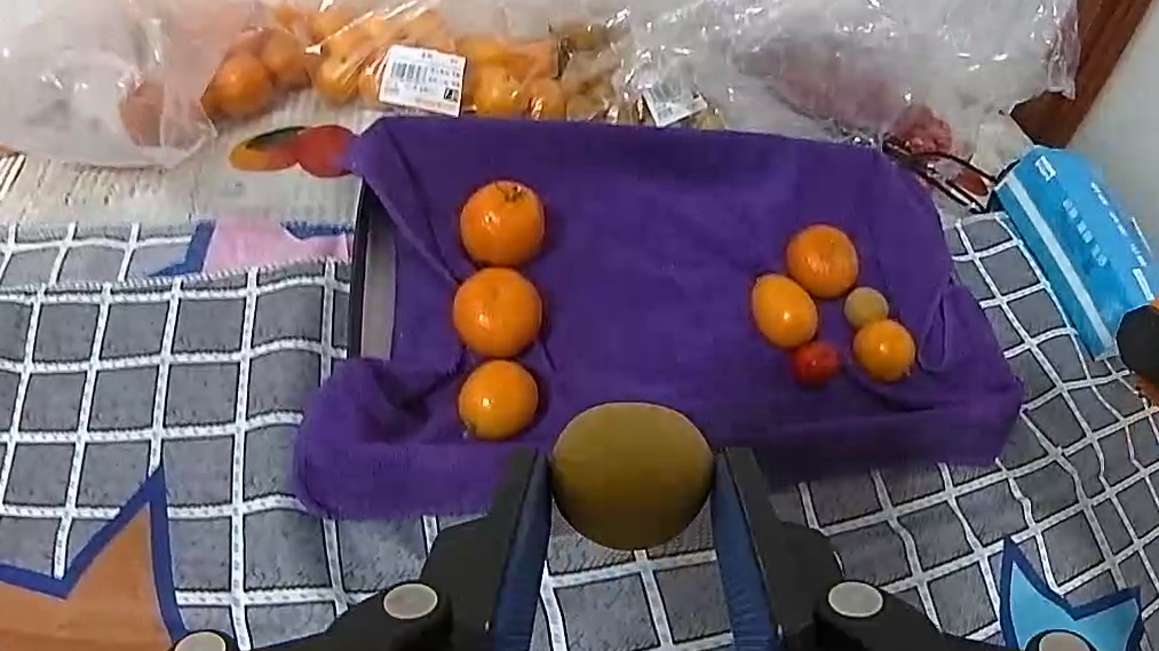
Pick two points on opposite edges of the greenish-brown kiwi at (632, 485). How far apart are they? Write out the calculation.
Real span ~ 2.5 cm
Edges: (632, 403), (632, 549)
Apparent span = 549 - 403 = 146 px
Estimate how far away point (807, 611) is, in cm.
7.4
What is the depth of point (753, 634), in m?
0.079
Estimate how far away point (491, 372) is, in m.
0.286
